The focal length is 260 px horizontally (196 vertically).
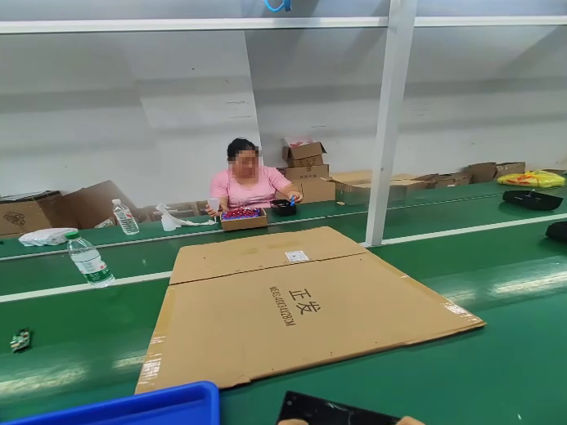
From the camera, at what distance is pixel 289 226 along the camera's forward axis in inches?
49.50

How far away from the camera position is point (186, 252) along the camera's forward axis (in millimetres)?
895

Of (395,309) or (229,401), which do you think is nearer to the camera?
(229,401)

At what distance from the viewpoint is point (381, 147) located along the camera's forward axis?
75.4cm

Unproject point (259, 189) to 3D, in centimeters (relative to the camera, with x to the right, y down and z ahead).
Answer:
(-15.1, -18.1, 160.8)

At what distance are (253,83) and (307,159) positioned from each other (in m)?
1.094

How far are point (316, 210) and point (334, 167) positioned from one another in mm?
1997

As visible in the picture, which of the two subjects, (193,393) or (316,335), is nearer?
(193,393)

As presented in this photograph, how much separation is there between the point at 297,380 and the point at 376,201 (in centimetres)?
66.4

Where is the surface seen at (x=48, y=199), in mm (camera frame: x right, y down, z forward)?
(-2710, -184, 2893)

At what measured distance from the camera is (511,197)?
1359mm

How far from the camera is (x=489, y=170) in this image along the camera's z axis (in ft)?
12.642

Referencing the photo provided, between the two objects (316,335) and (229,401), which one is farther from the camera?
(316,335)

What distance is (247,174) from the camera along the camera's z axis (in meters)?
1.520

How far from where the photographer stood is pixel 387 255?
792mm

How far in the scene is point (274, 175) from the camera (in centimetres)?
164.0

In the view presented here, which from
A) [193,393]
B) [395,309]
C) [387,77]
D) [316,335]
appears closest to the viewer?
[193,393]

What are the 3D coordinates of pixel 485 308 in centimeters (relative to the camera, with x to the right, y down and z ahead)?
(43.1, 27.3, 53.3)

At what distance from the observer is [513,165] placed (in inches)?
150.78

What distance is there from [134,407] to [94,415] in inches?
2.04

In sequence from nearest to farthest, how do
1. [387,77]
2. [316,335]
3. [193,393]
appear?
1. [193,393]
2. [316,335]
3. [387,77]

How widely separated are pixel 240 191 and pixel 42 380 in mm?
1328

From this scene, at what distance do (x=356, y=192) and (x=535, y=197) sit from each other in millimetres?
791
